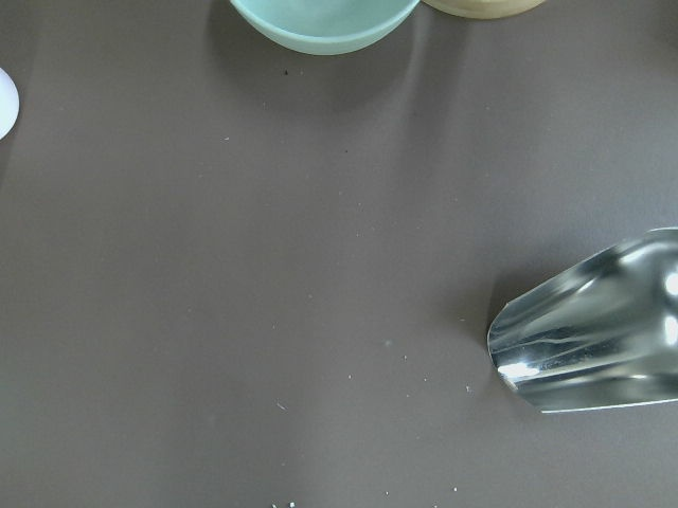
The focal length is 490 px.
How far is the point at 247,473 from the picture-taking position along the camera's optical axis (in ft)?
1.005

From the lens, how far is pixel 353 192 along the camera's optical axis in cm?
31.8

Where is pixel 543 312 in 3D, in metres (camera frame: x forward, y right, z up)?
(0.300, 0.124, -0.037)

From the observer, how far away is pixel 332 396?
0.310 metres

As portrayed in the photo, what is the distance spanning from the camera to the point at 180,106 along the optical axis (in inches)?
12.58

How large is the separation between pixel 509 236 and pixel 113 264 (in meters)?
0.255

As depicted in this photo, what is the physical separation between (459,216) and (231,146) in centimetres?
15.5

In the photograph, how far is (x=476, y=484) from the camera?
1.009ft

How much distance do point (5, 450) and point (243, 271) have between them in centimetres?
18.5

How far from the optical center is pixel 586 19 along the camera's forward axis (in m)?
0.327

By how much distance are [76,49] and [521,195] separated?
0.307 metres

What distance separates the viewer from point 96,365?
12.16 inches

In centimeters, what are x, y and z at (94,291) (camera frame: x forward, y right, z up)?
(31.2, -15.6, -2.5)

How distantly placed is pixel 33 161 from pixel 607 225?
37.5cm

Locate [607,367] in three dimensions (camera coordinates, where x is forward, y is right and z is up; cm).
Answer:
(28.7, 15.7, -6.8)

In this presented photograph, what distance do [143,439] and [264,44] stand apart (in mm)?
265

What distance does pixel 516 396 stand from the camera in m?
0.311

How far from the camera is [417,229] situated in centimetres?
31.7
